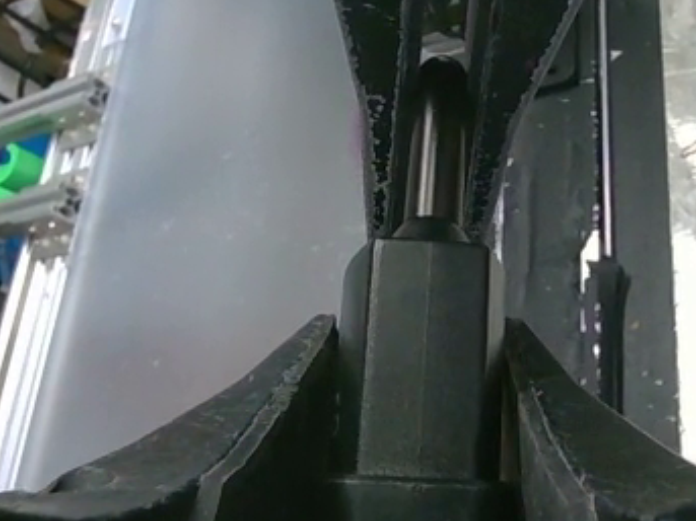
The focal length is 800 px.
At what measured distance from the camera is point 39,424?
70.2 cm

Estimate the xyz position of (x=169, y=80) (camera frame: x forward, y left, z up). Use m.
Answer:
(0.771, 0.166, 0.170)

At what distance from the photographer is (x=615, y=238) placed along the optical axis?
44.9 centimetres

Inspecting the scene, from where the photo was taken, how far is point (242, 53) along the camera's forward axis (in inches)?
28.26

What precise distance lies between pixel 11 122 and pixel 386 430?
86.6cm

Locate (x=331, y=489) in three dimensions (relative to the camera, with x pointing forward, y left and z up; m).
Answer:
(0.100, 0.002, -0.028)

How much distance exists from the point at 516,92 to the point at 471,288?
34 millimetres

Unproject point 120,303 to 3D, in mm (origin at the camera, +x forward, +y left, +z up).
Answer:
(695, 187, -35)

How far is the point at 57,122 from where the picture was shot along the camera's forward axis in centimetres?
84.4

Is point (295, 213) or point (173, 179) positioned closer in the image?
point (295, 213)

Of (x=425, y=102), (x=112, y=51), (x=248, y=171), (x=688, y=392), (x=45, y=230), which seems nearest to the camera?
(x=425, y=102)

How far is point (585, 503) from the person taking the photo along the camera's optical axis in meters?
0.063

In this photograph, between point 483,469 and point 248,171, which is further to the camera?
point 248,171

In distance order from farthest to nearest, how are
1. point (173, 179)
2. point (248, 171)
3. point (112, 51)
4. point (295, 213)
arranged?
1. point (112, 51)
2. point (173, 179)
3. point (248, 171)
4. point (295, 213)

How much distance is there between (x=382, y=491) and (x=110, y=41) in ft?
2.760

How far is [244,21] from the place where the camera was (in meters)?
0.734

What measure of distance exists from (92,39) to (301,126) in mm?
365

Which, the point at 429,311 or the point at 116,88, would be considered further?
the point at 116,88

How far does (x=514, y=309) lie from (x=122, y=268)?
379 millimetres

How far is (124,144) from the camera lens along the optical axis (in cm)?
77.7

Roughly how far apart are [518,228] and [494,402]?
39.1 centimetres

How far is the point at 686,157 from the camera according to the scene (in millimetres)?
436

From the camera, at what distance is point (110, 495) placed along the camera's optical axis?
70 mm
